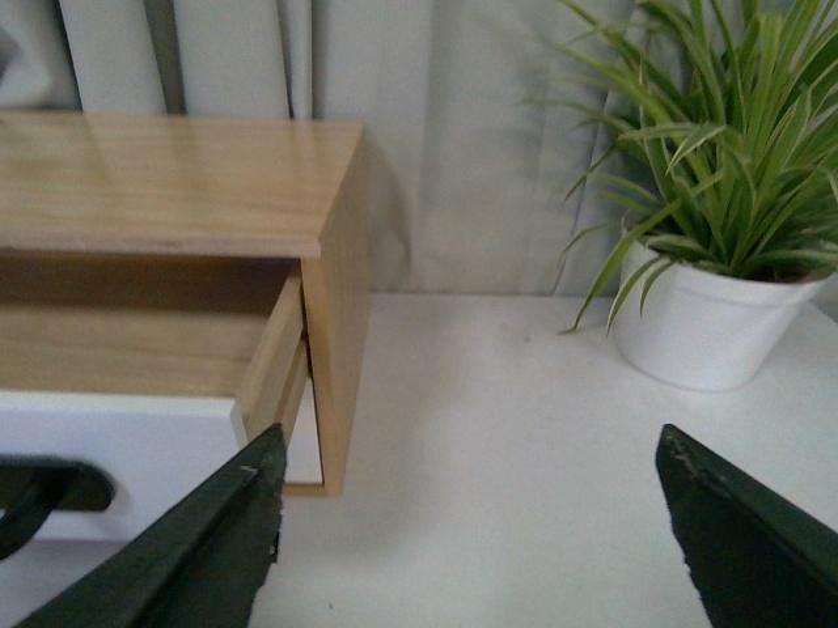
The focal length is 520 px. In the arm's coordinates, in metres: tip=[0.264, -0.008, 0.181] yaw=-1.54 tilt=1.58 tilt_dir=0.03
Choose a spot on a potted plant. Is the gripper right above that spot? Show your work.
Potted plant: pixel (688, 234)
Going straight down, the gripper lands: below the image
Error right in the image ≈ 0.224 m
Error up in the image ≈ 0.353 m
Image right, in the arm's axes = (cos(yaw), sin(yaw)) = (cos(-1.54), sin(-1.54)) = (0.031, -1.000)
Image up, in the arm's axes = (-sin(yaw), cos(yaw)) = (1.000, 0.031)
Move = error right × image right + error up × image up = 0.224 × (0.031, -1.000) + 0.353 × (1.000, 0.031) = (0.360, -0.213) m
New position = tip + move = (0.264, -0.008) + (0.360, -0.213) = (0.624, -0.221) m
Distance to move = √(0.360² + (-0.213)²) = 0.418 m
Lined up (within 0.02 m)? 0.418 ≥ 0.02, so no
